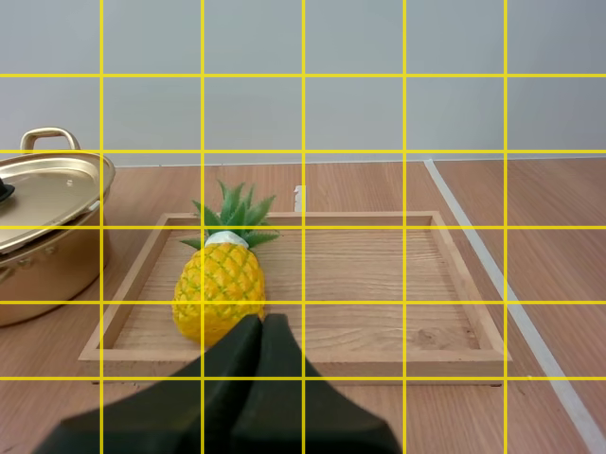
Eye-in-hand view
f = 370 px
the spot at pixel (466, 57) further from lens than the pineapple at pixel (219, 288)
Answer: Yep.
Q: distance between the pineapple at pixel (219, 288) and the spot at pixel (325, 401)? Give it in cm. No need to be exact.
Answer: 16
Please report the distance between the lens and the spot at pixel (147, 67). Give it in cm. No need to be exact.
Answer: 41
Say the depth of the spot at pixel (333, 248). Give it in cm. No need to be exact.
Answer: 33
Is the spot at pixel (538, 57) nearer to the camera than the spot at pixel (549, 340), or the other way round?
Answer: spot at pixel (549, 340)
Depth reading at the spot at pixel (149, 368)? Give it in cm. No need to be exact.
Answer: 23
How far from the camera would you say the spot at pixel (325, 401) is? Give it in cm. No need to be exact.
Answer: 6
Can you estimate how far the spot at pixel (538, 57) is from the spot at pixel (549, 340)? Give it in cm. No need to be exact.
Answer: 32
